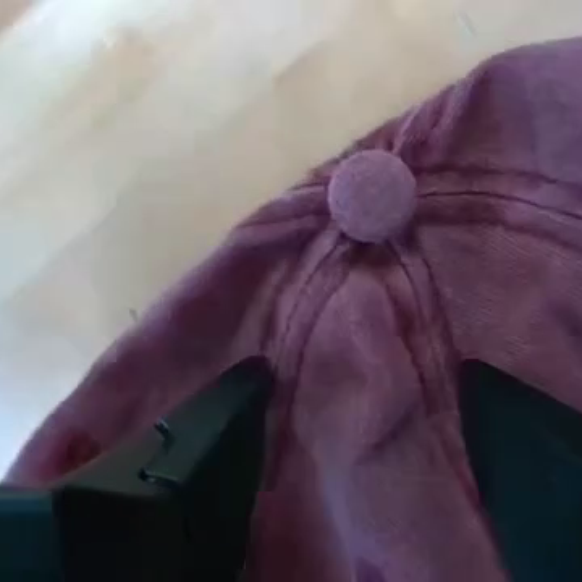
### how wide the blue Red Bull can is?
Blue Red Bull can not visible.

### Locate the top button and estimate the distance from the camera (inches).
371,194, 4.1 inches

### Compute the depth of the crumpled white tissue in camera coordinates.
No crumpled white tissue visible.

